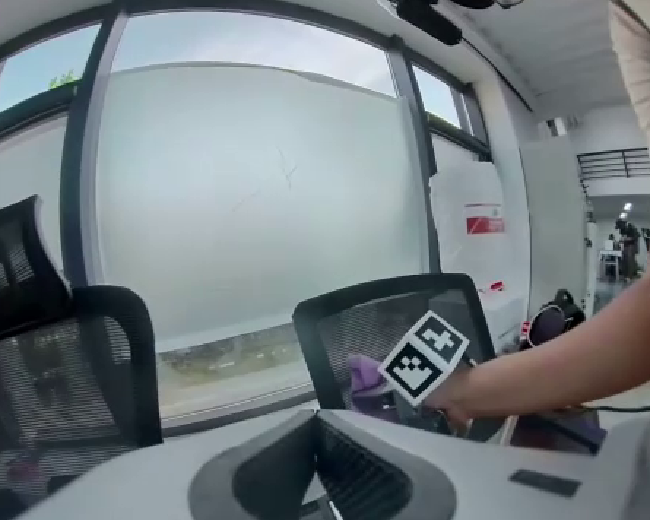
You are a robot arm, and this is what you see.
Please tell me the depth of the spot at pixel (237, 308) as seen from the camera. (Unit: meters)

0.875 meters

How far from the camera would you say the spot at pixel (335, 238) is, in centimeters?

109.1 centimeters

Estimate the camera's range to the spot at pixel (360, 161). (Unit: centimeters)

117.0 centimeters

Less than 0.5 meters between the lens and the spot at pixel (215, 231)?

no

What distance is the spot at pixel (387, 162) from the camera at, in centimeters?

125.3 centimeters

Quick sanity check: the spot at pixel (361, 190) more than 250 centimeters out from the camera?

no

